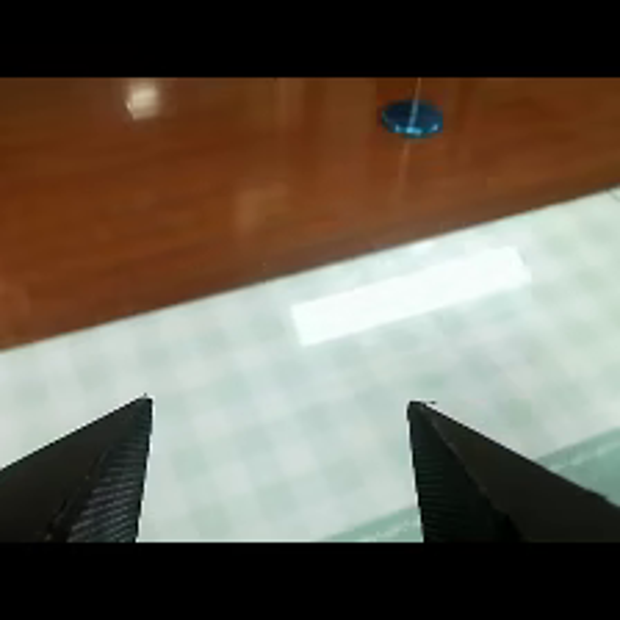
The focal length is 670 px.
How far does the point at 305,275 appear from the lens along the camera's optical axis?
3.078 feet

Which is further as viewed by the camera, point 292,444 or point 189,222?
point 189,222

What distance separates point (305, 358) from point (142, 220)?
14.52 inches

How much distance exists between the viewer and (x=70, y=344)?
2.777 feet

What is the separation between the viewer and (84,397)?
31.39 inches

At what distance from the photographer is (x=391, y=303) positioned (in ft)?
2.980

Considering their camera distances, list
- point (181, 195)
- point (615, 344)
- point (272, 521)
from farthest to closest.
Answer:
1. point (181, 195)
2. point (615, 344)
3. point (272, 521)

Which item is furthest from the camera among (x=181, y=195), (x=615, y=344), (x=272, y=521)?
(x=181, y=195)

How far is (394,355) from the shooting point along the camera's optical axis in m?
0.852

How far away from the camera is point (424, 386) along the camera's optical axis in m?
0.825

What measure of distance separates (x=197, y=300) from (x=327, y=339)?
7.36 inches

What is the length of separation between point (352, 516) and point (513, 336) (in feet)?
1.111

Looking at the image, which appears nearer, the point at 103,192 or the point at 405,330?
the point at 405,330

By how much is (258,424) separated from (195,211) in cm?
40.9

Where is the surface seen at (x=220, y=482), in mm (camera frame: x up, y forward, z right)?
(-179, 735, -76)

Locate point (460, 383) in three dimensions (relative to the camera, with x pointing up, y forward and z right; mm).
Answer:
(-78, 829, 215)

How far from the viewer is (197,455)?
754mm

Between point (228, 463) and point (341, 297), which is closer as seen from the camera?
point (228, 463)

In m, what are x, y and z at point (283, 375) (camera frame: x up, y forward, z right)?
(-0.067, 0.827, -0.006)

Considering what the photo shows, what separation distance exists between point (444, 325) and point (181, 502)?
16.20 inches

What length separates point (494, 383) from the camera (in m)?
0.831

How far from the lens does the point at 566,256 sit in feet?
3.202

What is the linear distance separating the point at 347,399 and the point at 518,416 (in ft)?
0.681
